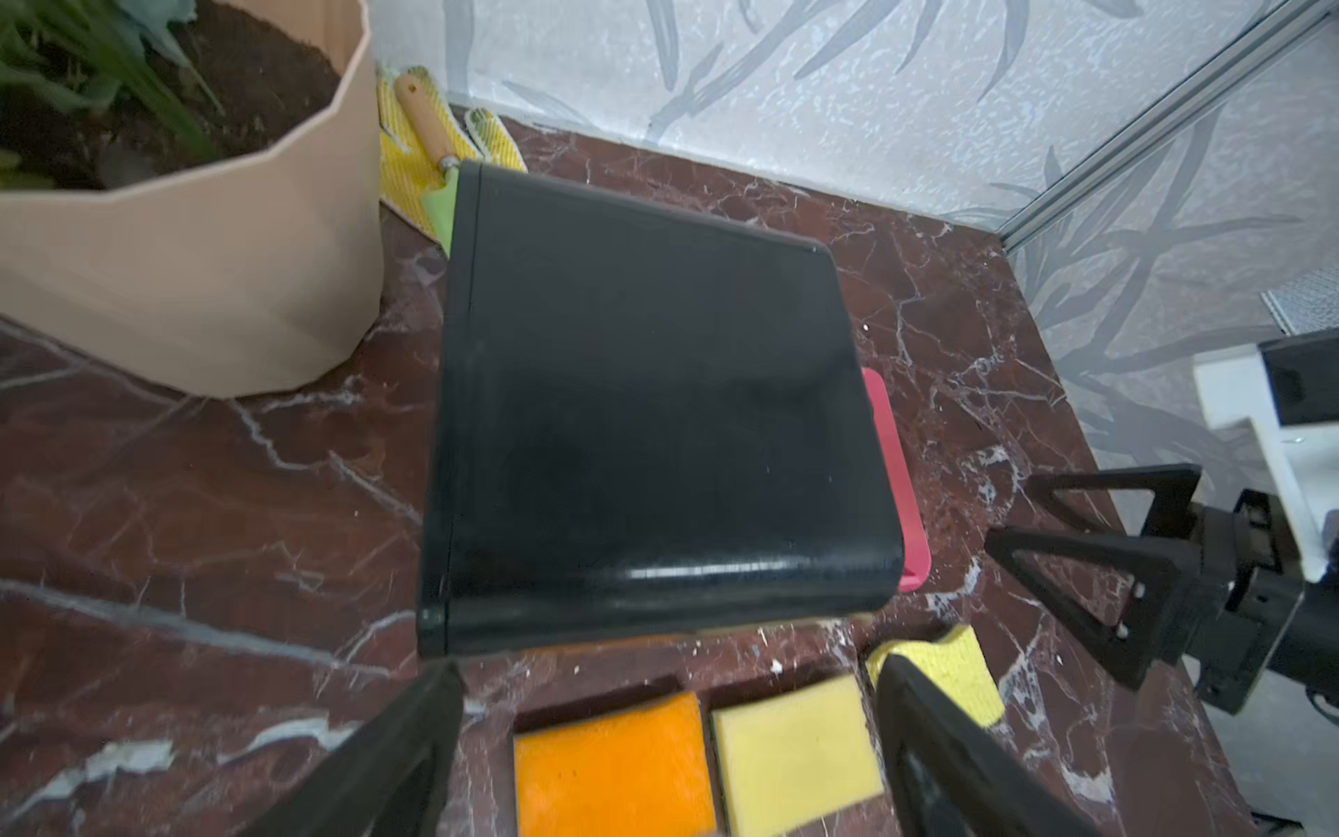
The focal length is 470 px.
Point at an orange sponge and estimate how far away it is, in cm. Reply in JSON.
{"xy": [611, 774], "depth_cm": 27.6}
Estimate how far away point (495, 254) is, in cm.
18.1
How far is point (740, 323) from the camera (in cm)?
21.6
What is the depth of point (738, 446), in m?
0.190
